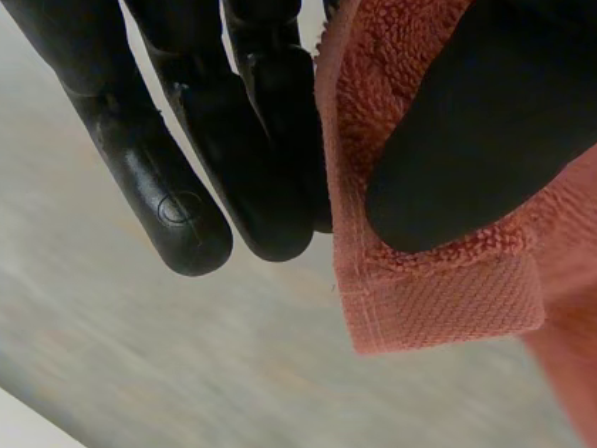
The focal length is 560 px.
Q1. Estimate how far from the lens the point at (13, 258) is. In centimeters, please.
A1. 64.0 cm

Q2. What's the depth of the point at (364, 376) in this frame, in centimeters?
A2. 56.1 cm

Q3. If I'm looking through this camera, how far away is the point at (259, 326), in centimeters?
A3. 58.5 cm

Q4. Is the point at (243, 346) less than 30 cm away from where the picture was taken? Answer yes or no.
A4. no

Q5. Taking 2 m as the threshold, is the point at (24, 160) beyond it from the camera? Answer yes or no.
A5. no

